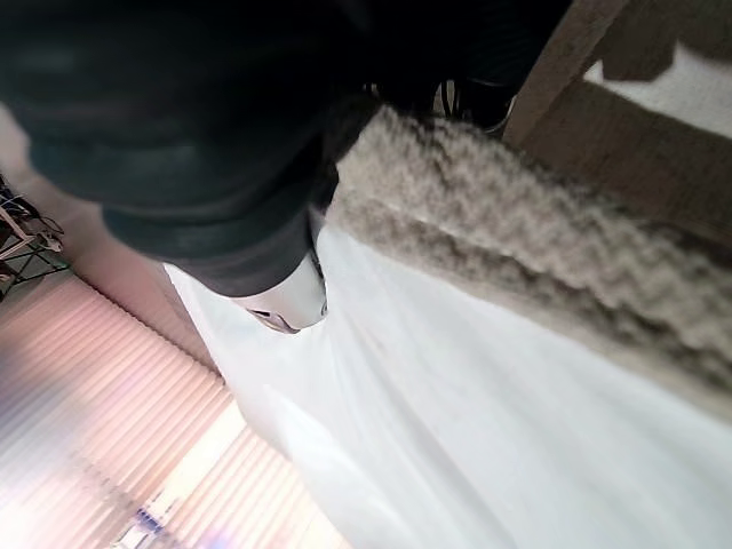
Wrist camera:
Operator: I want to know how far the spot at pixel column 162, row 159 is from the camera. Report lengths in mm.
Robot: I'd estimate 75 millimeters.
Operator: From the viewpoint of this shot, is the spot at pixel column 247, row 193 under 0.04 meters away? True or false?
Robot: False.
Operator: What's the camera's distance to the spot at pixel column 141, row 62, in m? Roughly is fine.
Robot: It's about 0.06 meters away.
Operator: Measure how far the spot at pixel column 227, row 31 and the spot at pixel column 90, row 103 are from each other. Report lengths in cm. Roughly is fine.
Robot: About 3 centimeters.
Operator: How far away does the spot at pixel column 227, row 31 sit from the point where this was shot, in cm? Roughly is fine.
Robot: I'd say 6 centimeters.
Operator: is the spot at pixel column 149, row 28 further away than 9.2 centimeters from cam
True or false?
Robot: False.
